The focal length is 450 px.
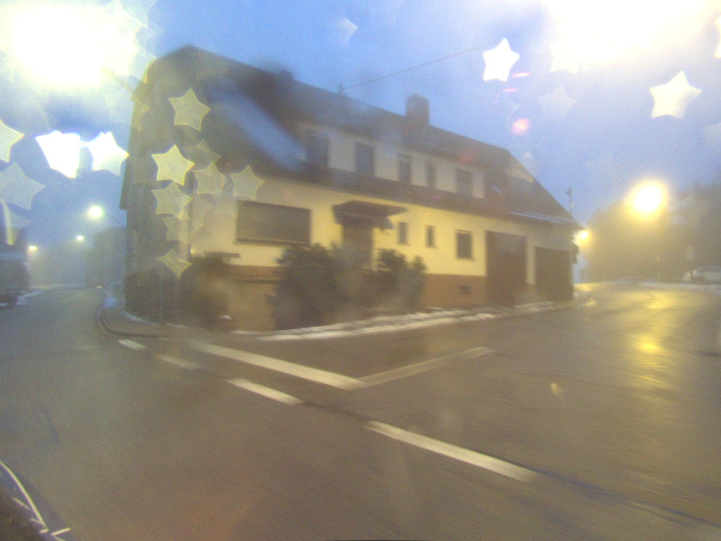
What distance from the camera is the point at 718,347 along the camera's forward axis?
852 centimetres

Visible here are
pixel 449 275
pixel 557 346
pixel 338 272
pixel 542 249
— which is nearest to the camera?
pixel 557 346

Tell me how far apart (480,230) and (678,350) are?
1360 centimetres

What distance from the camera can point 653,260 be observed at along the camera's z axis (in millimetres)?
45395

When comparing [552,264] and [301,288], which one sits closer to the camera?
[301,288]

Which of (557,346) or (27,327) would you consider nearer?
(557,346)

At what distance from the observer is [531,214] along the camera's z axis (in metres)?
23.7

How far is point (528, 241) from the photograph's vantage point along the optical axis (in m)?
23.9

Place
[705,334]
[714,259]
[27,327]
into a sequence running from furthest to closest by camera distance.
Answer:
[714,259]
[27,327]
[705,334]

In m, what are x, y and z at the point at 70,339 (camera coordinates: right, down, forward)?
(-7.29, 1.68, 11.69)

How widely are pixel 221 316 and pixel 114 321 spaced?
5.59m

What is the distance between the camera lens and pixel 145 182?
18.1 meters

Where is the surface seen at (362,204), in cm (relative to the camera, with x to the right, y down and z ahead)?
(8, -230, 1598)

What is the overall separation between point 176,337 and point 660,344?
10966mm

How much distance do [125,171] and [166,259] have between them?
8196mm

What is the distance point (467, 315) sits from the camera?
16298 millimetres

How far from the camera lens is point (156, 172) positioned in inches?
656

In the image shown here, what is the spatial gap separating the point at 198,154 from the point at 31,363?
8485 millimetres

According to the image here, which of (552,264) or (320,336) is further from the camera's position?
(552,264)

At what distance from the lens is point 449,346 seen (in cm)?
1999

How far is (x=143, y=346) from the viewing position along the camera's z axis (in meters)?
10.3

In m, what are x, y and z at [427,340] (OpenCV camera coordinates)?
(1.57, 1.59, 10.47)

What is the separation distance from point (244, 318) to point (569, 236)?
20.2 metres
